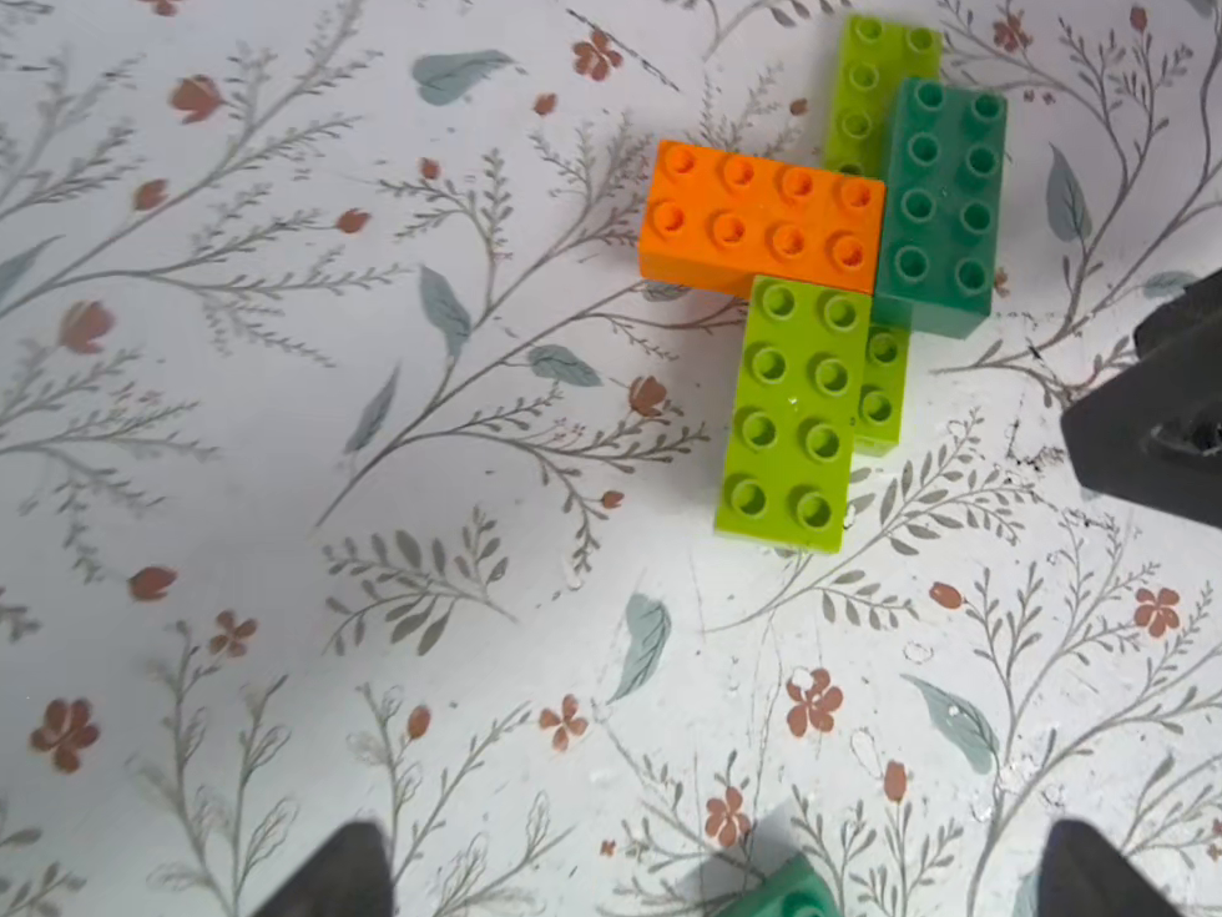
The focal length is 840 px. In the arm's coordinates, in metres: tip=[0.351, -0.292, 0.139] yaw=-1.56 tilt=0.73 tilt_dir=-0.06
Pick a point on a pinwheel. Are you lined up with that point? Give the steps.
Pinwheel: pixel (821, 272)
Where the gripper would land if lowered straight down: (696, 726)
Offset right in the picture ≈ 0.032 m
Offset up in the picture ≈ 0.112 m
Picture right, in the arm's axes = (cos(yaw), sin(yaw)) = (cos(-1.56), sin(-1.56)) = (0.011, -1.000)
Picture up, in the arm's axes = (-sin(yaw), cos(yaw)) = (1.000, 0.011)
Move = offset right * picture right + offset up * picture up = 0.032 * (0.011, -1.000) + 0.112 * (1.000, 0.011) = (0.112, -0.031) m
New position = tip + move = (0.351, -0.292) + (0.112, -0.031) = (0.463, -0.323) m
Length of the move = sqrt(0.112^2 + (-0.031)^2) = 0.116 m
Lined up (within 0.02 m)? 0.116 >= 0.02, so no
